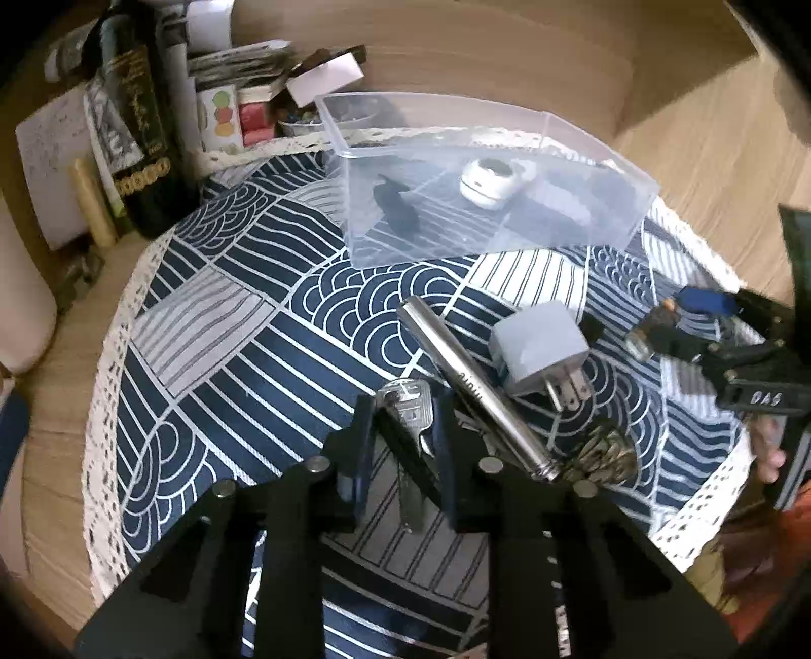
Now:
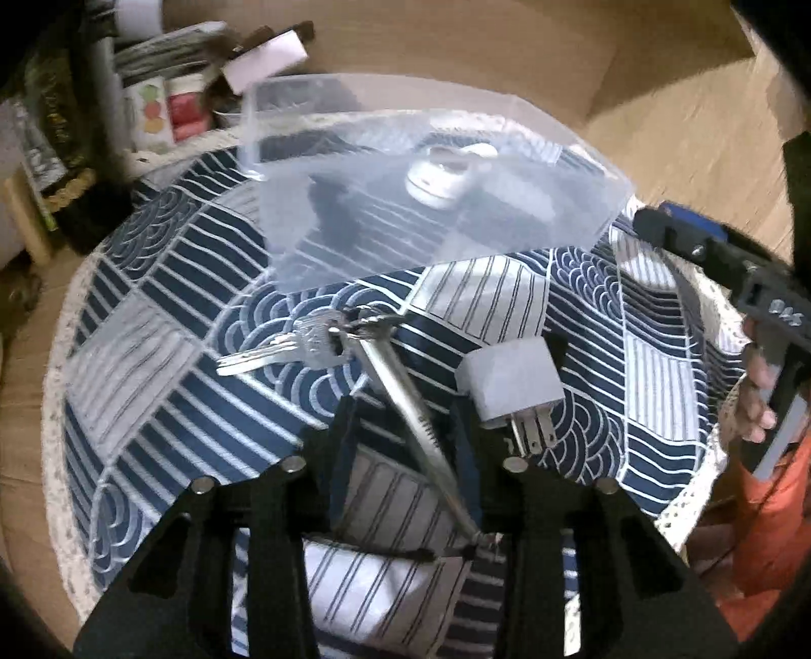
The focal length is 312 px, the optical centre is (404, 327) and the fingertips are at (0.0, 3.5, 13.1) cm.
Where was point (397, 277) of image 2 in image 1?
[456, 261]
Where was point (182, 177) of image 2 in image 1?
[252, 176]
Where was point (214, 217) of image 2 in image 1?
[289, 208]
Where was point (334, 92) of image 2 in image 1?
[387, 110]
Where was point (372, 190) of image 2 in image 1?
[429, 192]
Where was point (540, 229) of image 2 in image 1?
[578, 228]
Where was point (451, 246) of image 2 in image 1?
[501, 239]
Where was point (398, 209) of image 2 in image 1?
[452, 209]
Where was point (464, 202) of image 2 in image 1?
[510, 204]
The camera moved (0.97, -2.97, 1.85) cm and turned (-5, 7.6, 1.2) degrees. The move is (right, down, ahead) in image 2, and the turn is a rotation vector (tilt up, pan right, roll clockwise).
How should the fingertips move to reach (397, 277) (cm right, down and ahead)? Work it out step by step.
In image 1: (456, 261)
Lens distortion: small
With the camera's turn undone = (456, 261) rotated by (5, -7.6, -1.2) degrees = (413, 232)
Disparity in y = 232 - 277 = -45 px
Pixels from centre = 232 - 327 = -95 px
Depth = (focal length * move down - pixels from centre * move ahead) / disparity = (312 * (-2.97) - (-95) * 1.85) / (-45) = (-926.64 - (-175.75)) / (-45) = -750.89 / (-45) = 16.7 cm
Right of the camera = (x - centre x) * depth / focal length = (397 - 404) * 16.7 / 312 = -0.4 cm
Down from the camera = (y - centre y) * depth / focal length = (277 - 327) * 16.7 / 312 = -2.7 cm
Offset = (right, down, depth) - fingertips = (-0.4, -2.7, 16.7) - (0.0, 3.5, 13.1) = (-0.4, -6.2, 3.6) cm
Is that point where the fingertips would close? no
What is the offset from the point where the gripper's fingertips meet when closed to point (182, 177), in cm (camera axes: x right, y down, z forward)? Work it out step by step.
In image 1: (252, 176)
Lens distortion: too large to triangulate
Depth: about 17.3 cm
Right of the camera: about -17.1 cm
Down from the camera: about -11.5 cm
Offset = (right, down, depth) - fingertips = (-17.1, -11.5, 17.3) - (0.0, 3.5, 13.1) = (-17.1, -15.0, 4.2) cm
Is that point where the fingertips would close? no
